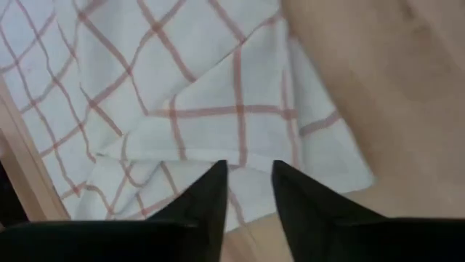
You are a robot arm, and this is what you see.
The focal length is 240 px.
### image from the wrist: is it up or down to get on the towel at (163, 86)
up

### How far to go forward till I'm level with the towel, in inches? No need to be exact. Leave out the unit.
5

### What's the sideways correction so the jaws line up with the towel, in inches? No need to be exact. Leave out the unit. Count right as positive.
-3

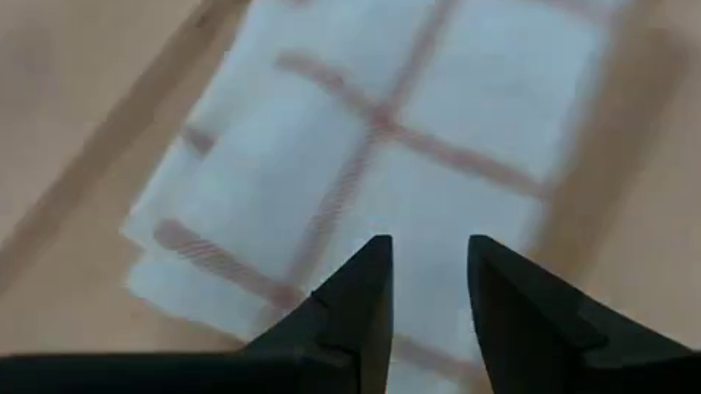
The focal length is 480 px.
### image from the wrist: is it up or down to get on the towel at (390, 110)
up

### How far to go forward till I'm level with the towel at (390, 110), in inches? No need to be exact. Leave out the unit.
2

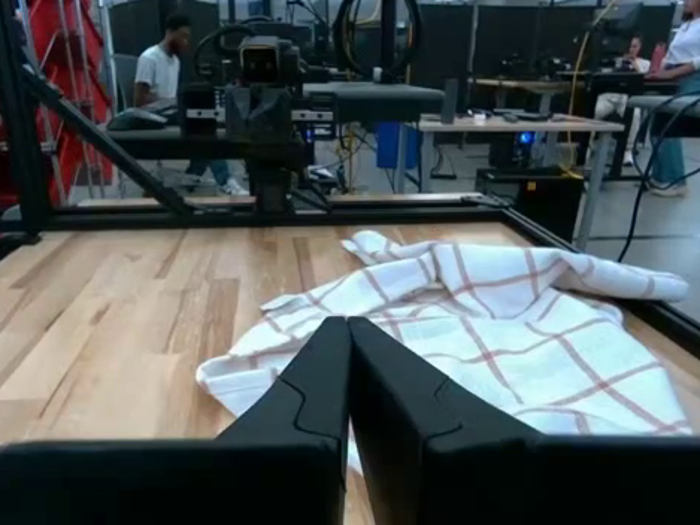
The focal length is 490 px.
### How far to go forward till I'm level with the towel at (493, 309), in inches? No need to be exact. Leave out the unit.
13

